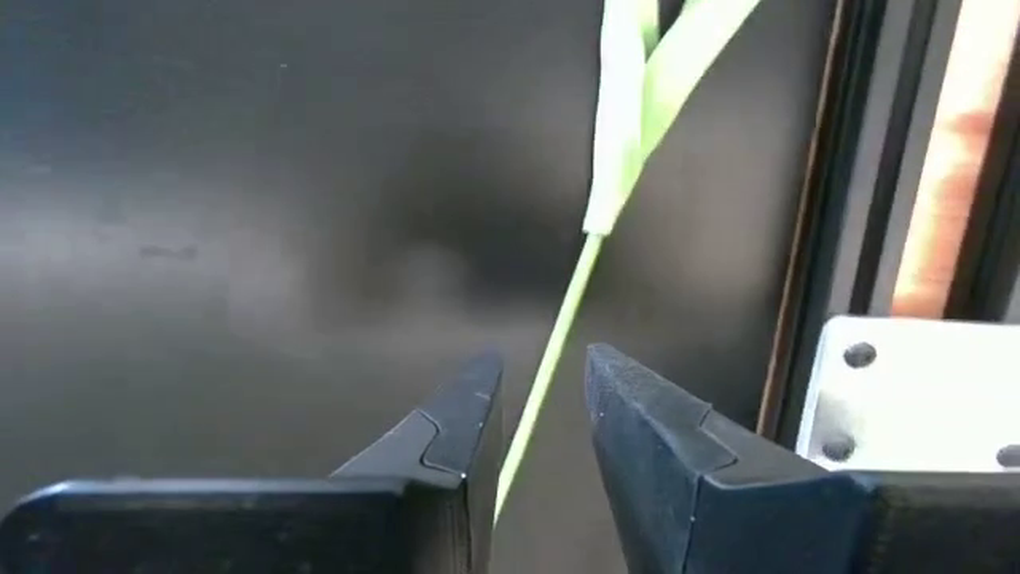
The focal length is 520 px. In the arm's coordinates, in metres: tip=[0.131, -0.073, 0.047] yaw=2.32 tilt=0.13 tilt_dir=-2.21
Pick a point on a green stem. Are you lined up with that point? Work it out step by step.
Green stem: at (561, 326)
Spot straight below the gripper: (544, 296)
Offset right in the picture ≈ 0.006 m
Offset up in the picture ≈ -0.011 m
Picture right, in the arm's axes = (cos(yaw), sin(yaw)) = (cos(2.32), sin(2.32)) = (-0.681, 0.732)
Picture up, in the arm's axes = (-sin(yaw), cos(yaw)) = (-0.732, -0.681)
Move = offset right × picture right + offset up × picture up = 0.006 × (-0.681, 0.732) + (-0.011) × (-0.732, -0.681) = (0.004, 0.012) m
Goal = tip + move = (0.131, -0.073) + (0.004, 0.012) = (0.135, -0.061) m
Distance to move = √(0.004² + 0.012²) = 0.013 m
Lined up (within 0.02 m)? 0.013 < 0.02, so yes
